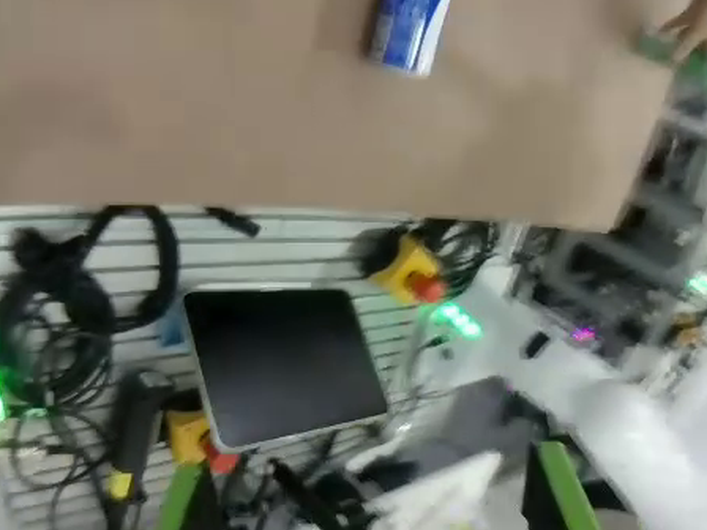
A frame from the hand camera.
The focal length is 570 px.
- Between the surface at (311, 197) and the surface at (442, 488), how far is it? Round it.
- 81 centimeters
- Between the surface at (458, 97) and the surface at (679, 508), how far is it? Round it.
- 60 centimeters
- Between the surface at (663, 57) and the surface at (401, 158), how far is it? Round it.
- 49 centimeters
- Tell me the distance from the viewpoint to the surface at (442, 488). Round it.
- 108 centimeters
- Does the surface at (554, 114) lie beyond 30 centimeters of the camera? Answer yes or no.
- Yes
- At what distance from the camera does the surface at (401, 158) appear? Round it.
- 54 centimeters
